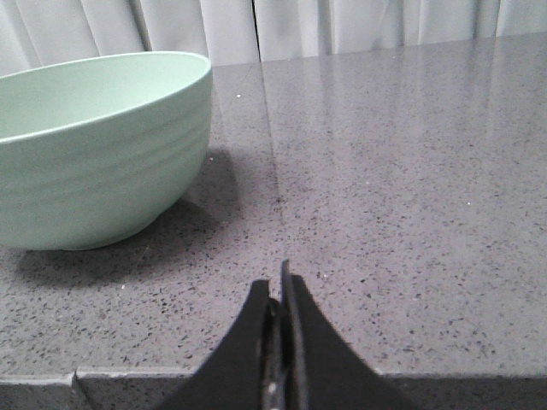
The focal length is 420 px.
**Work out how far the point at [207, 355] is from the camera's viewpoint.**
194 mm

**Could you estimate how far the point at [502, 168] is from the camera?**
311 mm

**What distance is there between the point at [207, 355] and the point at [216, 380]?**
134 mm

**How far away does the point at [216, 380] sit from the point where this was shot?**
69 mm

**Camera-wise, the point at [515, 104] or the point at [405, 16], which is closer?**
the point at [515, 104]

